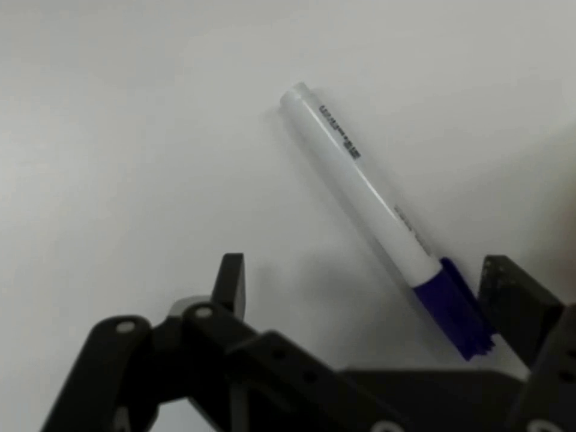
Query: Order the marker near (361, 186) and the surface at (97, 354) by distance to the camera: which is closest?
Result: The surface at (97, 354)
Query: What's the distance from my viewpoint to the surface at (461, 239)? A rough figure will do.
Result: About 190mm
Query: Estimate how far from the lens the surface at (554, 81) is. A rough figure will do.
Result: About 185mm
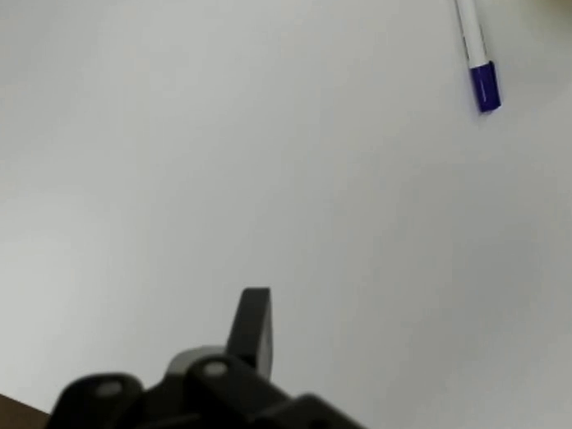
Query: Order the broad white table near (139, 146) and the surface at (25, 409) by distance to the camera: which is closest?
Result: The broad white table near (139, 146)
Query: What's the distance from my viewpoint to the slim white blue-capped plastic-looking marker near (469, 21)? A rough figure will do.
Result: About 484mm
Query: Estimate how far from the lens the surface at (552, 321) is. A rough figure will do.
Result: About 550mm
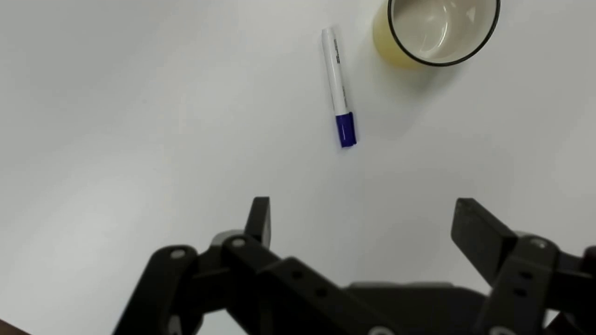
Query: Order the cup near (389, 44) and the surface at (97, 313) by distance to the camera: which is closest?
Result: The cup near (389, 44)
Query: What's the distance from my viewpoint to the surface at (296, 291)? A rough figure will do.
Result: About 85mm
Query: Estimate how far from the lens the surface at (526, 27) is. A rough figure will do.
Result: About 384mm
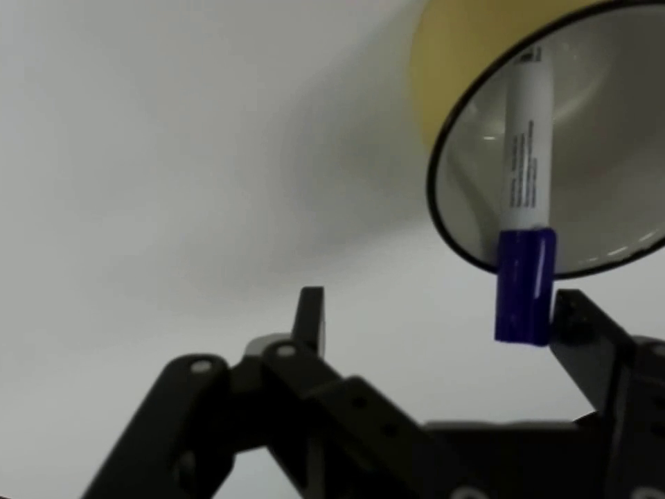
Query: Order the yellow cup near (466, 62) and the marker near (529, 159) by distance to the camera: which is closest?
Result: The yellow cup
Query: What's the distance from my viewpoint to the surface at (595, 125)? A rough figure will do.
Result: About 200mm
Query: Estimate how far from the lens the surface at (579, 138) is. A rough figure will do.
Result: About 204mm
